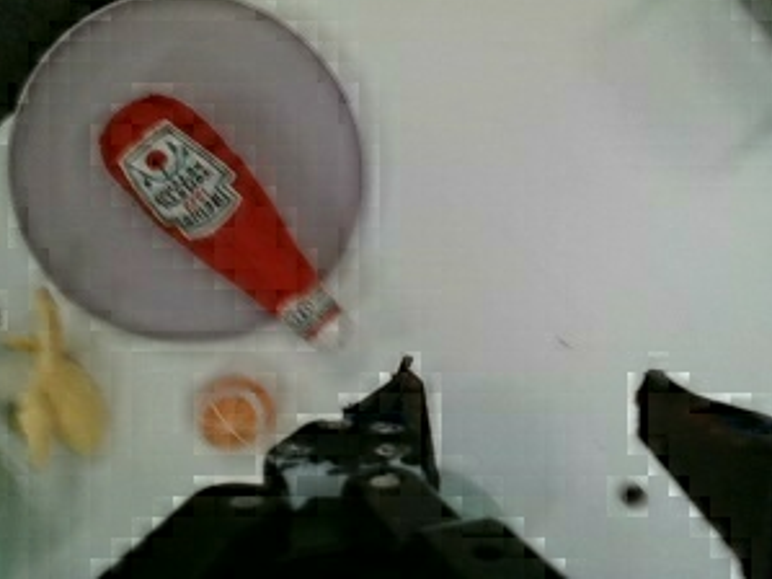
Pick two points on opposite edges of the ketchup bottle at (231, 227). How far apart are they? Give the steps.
True span ~ 21.8 cm
Opposite edges: (123, 110), (337, 341)
Apparent span = sqrt((337 - 123)**2 + (341 - 110)**2) = 315 px
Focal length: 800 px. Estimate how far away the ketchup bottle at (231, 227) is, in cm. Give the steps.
Distance = focal length * true span / apparent span = 800 * 21.8 / 315 = 55.4 cm
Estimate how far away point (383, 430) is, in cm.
13.0
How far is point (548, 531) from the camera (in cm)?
57.3
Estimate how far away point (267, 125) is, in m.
0.562
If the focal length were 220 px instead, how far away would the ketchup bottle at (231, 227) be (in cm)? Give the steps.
Distance = focal length * true span / apparent span = 220 * 21.8 / 315 = 15.2 cm
